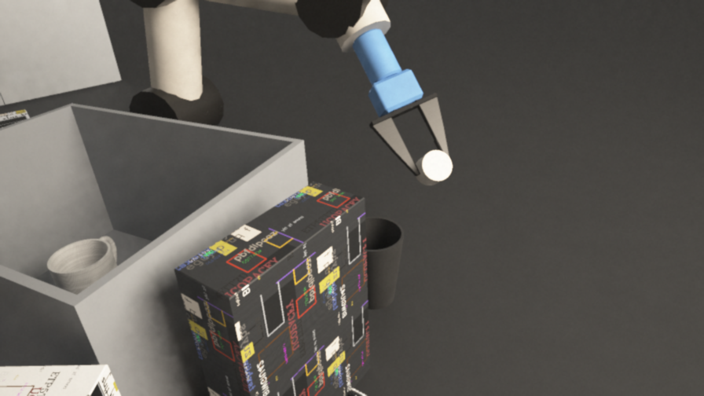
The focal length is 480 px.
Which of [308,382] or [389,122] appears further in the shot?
[389,122]

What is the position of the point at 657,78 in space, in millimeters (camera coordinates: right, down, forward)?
(911, -357, 1421)

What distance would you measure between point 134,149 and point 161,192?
0.230 feet

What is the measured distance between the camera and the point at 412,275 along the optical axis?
67.4 centimetres

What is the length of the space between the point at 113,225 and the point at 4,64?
3.206 feet

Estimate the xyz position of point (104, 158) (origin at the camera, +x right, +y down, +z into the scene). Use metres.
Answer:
(-0.374, -0.060, 0.721)

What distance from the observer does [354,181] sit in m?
0.928

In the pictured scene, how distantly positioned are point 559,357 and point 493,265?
6.75 inches

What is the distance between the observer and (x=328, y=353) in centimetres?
44.5

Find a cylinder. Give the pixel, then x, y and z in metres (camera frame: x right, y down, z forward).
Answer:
(434, 167), at (0.109, -0.040, 0.635)

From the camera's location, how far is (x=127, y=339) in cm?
36.6

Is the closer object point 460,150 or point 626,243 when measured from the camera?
point 626,243

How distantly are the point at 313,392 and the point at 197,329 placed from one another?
0.446ft

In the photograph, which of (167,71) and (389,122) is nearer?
(389,122)

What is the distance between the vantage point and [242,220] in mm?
471

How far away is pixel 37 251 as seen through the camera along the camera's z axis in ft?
2.272

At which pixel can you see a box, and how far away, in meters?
(284, 299), 0.365 meters

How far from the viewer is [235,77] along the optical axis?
161.5 centimetres

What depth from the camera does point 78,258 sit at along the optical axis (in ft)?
2.100
